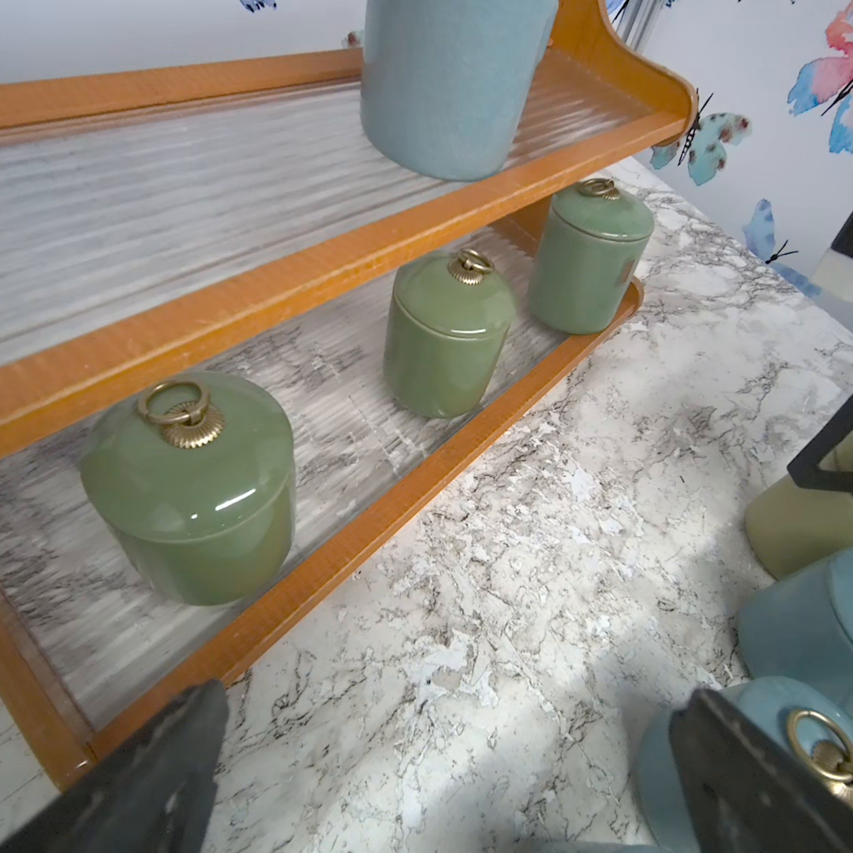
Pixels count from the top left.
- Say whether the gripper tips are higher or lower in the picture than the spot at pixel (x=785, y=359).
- lower
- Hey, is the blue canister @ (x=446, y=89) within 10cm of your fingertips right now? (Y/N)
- N
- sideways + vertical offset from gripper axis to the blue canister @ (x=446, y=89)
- right by 0.1cm and up by 11.7cm
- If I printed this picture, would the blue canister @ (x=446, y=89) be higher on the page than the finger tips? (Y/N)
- Y
